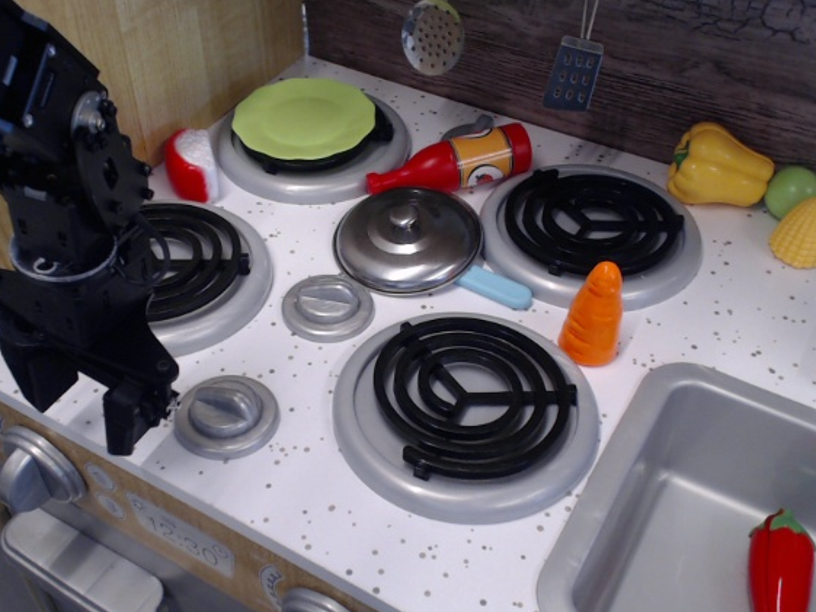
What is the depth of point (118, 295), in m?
0.369
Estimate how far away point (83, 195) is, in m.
0.319
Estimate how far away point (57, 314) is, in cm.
35.8
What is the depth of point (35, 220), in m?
0.323
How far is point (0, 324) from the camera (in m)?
0.389
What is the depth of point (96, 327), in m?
0.366
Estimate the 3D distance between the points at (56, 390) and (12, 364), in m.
0.033
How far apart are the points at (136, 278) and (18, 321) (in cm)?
6.1
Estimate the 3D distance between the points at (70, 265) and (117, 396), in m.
0.064
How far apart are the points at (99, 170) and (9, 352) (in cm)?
12.7
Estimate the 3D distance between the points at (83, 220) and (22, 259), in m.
0.031
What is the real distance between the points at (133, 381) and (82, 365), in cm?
3.1
